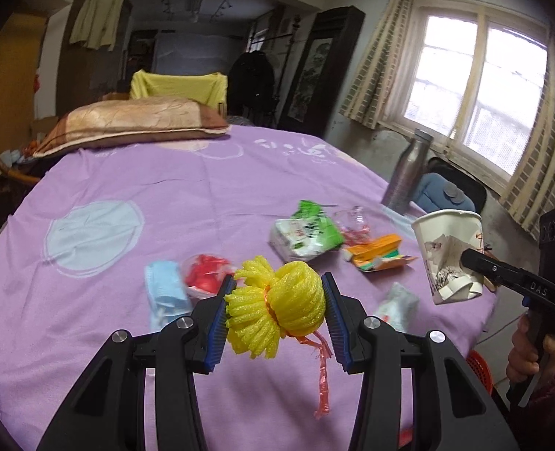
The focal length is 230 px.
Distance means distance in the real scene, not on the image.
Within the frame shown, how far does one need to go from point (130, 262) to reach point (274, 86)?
2654 mm

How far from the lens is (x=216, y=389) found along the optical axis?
13.7cm

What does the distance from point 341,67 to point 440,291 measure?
1982mm

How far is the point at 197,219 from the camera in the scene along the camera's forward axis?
30.7 centimetres

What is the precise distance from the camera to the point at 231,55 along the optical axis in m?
3.865

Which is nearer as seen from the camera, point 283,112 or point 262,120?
point 283,112

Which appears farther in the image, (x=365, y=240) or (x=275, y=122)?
(x=275, y=122)

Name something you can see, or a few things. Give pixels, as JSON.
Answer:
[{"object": "red basket", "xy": [479, 369]}]

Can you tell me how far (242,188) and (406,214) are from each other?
0.400 m

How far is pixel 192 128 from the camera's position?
0.583 m

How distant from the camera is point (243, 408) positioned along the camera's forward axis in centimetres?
12.8

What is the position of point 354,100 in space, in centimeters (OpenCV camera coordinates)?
(53.2, -86.8, 133.9)

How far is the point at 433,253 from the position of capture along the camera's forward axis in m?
0.177

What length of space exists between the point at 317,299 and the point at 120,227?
10.98 inches

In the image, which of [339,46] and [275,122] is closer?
[339,46]

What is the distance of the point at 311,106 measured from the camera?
5.863 ft

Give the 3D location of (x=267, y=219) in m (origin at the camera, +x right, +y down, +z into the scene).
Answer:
(-0.015, -0.008, 0.345)

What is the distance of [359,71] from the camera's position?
1257 millimetres
